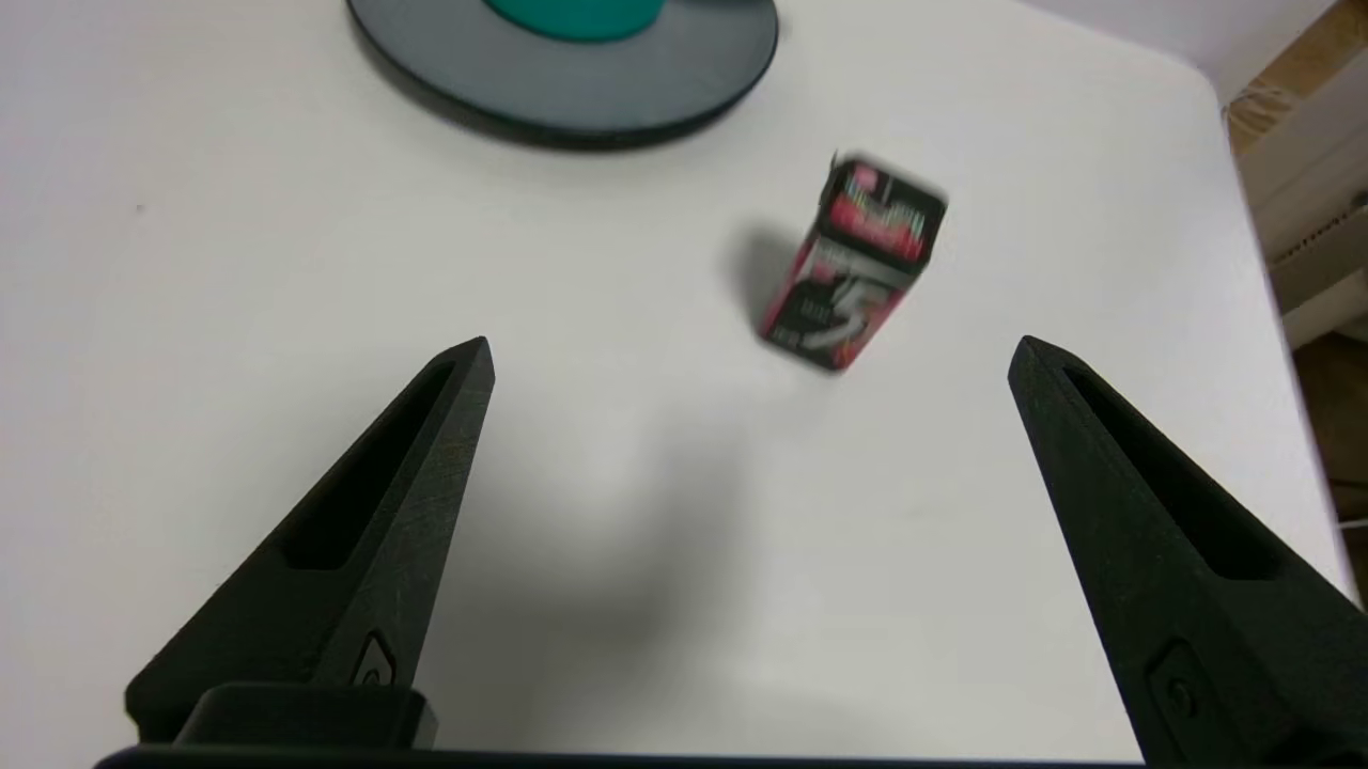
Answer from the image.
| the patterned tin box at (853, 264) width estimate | 41 mm. |
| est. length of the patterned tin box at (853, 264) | 82 mm. |
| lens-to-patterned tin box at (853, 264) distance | 239 mm. |
